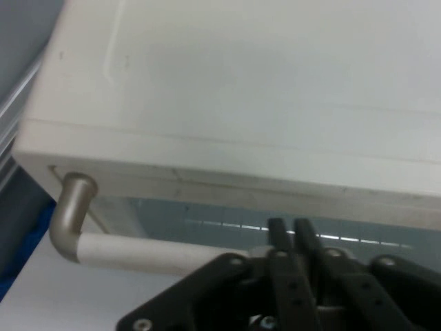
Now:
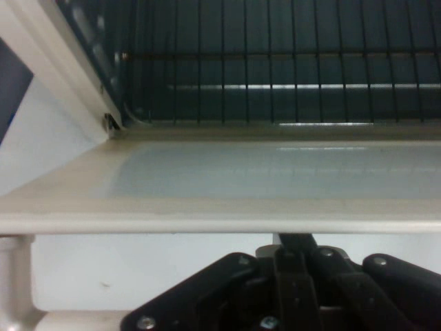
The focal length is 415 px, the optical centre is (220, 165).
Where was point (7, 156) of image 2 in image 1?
[38, 261]
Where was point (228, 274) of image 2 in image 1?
on the gripper
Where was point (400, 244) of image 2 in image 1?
out of view
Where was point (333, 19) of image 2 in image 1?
hidden
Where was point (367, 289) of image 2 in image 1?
on the gripper
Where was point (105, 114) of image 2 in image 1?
hidden
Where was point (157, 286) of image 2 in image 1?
out of view
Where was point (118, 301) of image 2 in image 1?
out of view
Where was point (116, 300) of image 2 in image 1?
out of view
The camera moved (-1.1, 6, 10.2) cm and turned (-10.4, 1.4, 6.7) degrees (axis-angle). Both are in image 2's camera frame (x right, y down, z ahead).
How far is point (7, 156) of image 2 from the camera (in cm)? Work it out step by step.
In image 1: (38, 261)
Lens distortion: small
Without the rotation = (38, 261) rotated by (10.4, -1.4, -6.7) degrees = (39, 205)
Shift in y = 205 − 156 = 49 px
Pixels from centre = 205 − 165 = 40 px
Depth = (focal length × move down − pixels from centre × move ahead) ÷ shift = (415 × 6 − 40 × 10.2) ÷ 49 = (2490 − 408) ÷ 49 = 2082 ÷ 49 = 42.5 cm
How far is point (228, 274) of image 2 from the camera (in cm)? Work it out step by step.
In image 1: it moves with the camera, so can't triangulate
Depth by eye ≈ 12.6 cm
